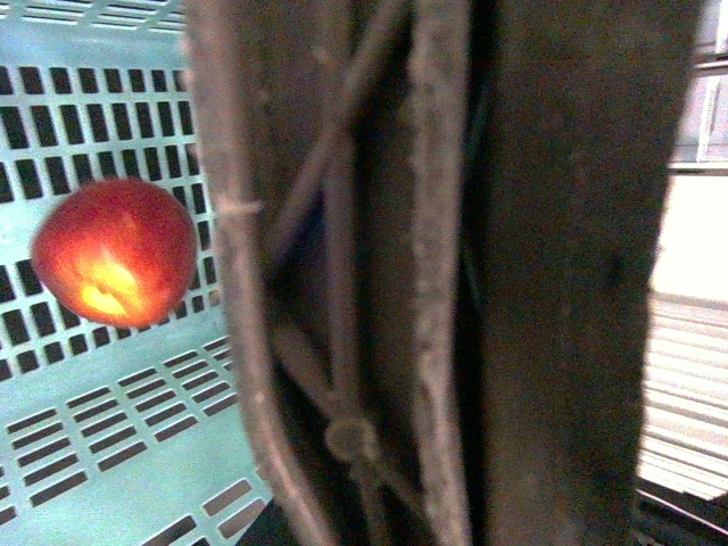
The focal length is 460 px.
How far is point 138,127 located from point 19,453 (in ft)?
0.62

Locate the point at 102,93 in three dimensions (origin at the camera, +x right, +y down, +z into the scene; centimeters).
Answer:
(-14.5, -10.3, 25.0)

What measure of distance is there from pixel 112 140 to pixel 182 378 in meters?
0.15

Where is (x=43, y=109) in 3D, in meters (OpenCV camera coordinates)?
(-0.166, -0.088, 0.234)

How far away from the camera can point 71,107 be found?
24.2cm

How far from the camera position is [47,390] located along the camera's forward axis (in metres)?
0.26

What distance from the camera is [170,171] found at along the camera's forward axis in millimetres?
281

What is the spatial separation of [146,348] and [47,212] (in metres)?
0.10

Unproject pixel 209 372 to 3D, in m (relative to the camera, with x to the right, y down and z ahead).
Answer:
(-0.100, 0.061, 0.294)

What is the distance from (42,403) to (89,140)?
153 millimetres

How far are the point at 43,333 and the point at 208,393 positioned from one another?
97mm

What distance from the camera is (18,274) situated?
0.813 ft

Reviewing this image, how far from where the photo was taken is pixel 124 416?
262 mm

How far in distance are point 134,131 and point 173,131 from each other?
2.3 cm

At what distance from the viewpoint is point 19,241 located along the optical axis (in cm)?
23.7

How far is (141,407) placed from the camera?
0.27m

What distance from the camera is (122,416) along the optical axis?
0.859ft

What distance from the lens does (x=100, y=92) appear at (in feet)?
0.82
